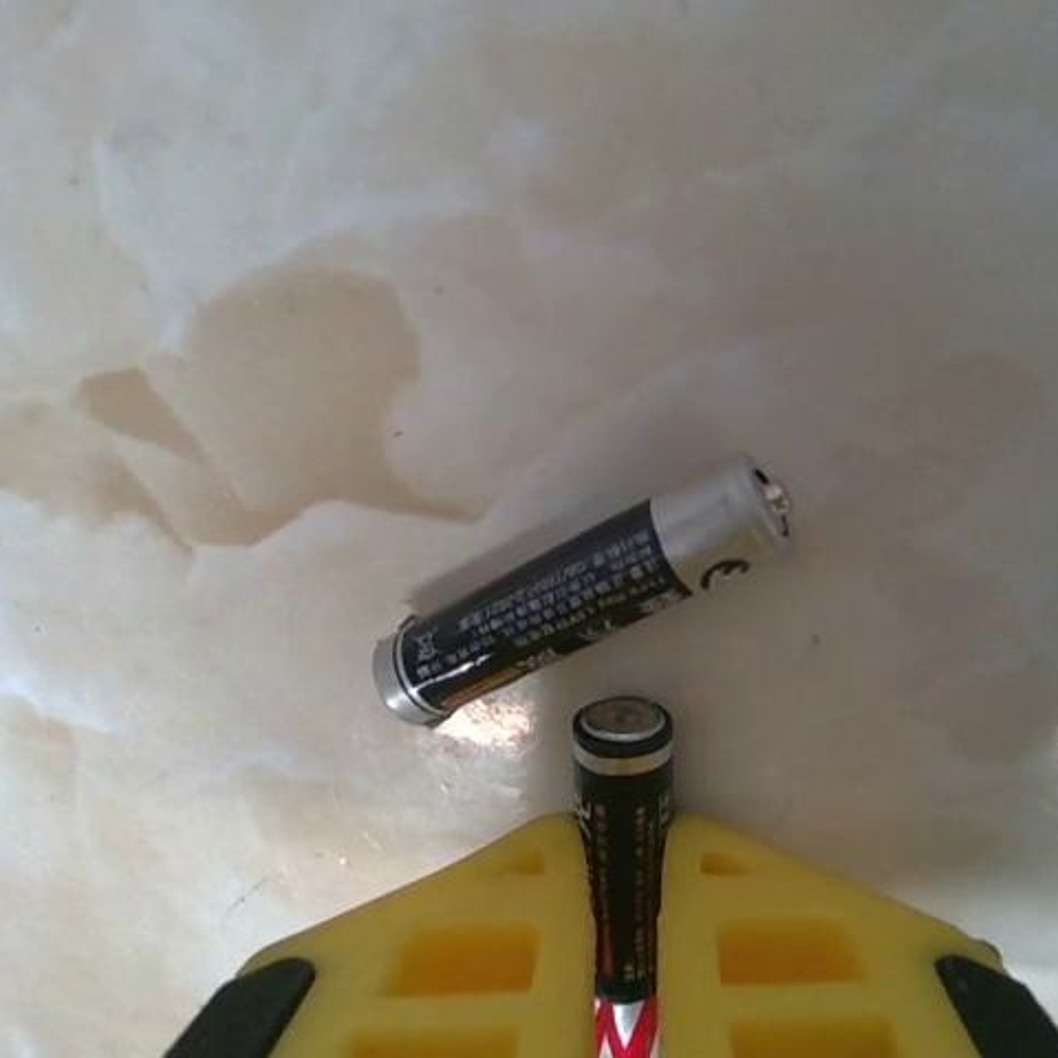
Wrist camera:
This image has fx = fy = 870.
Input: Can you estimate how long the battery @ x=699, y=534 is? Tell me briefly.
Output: Roughly 44mm.
